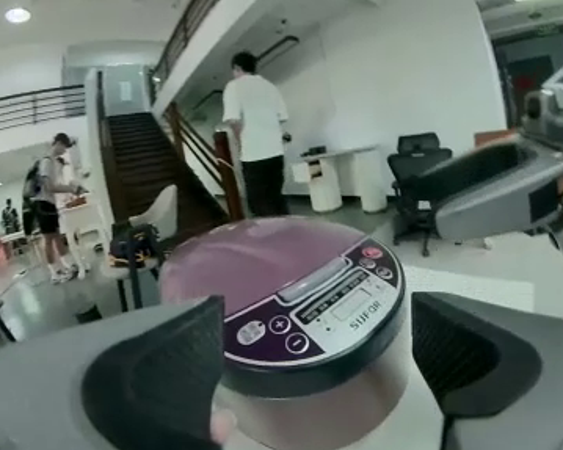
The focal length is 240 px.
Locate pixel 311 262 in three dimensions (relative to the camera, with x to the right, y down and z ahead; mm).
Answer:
(29, 38, 237)

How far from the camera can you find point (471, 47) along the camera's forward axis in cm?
137.4

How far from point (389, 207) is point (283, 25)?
268.5 cm

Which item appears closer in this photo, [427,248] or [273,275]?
[273,275]

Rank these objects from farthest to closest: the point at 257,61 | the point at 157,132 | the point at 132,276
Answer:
the point at 157,132 → the point at 257,61 → the point at 132,276

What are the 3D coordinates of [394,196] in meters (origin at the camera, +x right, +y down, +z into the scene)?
(1.324, -0.306, 2.565)

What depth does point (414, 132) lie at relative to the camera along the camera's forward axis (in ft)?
6.993

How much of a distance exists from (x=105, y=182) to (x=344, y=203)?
2.831 metres

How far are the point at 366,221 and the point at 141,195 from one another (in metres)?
3.310

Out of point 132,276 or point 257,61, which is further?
point 257,61

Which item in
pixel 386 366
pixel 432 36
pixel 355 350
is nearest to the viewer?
pixel 355 350

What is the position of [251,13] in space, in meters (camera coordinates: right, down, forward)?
(-0.366, -2.057, 1.774)

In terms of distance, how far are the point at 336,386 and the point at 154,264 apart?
1220 millimetres

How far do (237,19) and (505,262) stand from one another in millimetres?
3274

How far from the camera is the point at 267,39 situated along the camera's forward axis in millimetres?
2695

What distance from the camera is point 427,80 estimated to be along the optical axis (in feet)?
5.956

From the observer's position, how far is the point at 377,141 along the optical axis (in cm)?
249.9

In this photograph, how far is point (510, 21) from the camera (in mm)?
1717

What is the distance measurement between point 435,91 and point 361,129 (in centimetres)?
97.5

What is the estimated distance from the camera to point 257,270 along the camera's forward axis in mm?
236

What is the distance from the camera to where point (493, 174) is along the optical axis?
153mm

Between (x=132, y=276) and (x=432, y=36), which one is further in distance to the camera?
(x=432, y=36)

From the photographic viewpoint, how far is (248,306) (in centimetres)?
19.6
